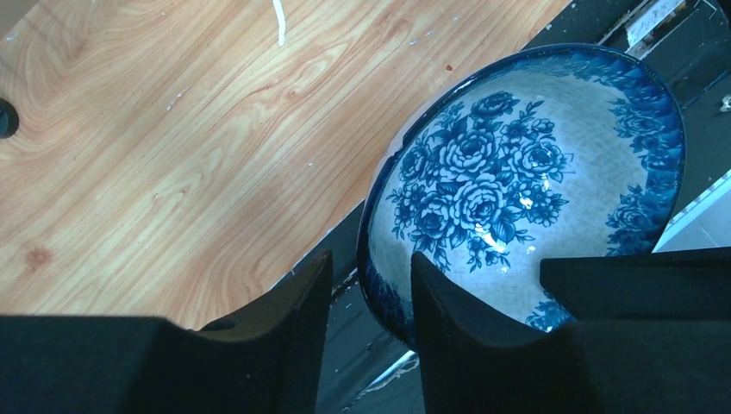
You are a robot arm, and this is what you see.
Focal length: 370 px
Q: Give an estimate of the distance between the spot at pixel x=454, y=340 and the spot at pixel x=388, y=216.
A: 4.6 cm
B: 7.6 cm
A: B
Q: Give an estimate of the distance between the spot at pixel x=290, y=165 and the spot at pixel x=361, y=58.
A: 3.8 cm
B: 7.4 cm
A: B
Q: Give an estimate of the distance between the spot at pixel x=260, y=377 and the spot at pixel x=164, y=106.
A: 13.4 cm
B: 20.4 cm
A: B
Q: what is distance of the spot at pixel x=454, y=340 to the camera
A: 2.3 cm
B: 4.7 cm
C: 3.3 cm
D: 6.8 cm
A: D
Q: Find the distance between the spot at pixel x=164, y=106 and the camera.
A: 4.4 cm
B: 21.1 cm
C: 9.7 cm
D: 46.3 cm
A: B
